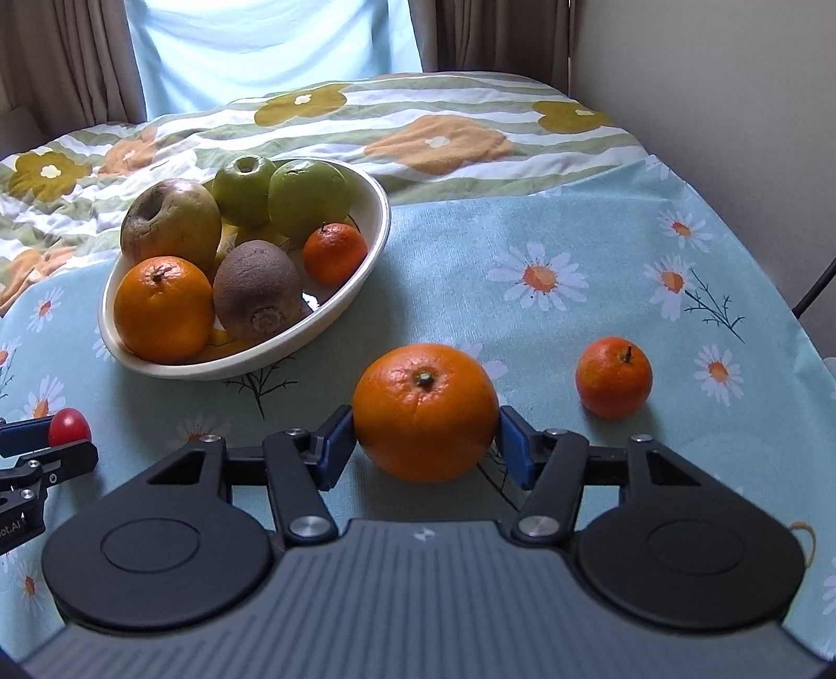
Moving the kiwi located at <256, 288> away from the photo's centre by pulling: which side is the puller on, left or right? left
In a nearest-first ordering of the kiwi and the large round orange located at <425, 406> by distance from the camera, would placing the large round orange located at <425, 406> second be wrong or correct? wrong
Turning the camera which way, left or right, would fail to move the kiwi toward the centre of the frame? right
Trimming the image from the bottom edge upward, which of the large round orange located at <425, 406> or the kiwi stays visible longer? the kiwi
